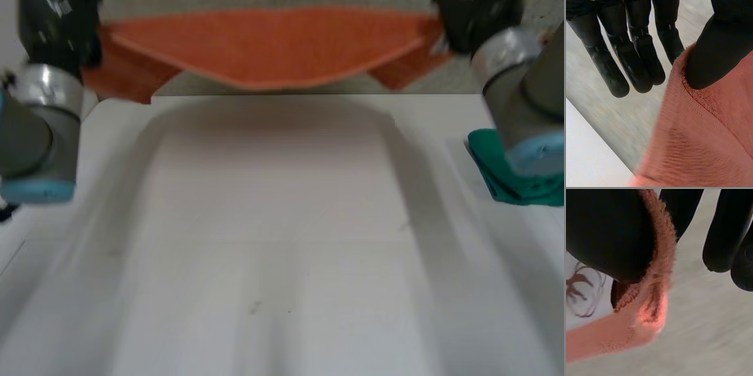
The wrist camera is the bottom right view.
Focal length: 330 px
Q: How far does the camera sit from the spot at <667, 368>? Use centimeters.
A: About 52 cm
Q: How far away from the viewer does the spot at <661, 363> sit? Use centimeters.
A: About 53 cm
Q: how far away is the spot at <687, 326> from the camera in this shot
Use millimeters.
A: About 528 mm
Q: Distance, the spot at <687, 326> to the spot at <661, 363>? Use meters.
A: About 0.07 m
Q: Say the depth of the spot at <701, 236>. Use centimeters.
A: About 54 cm
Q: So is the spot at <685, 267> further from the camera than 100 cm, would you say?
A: No
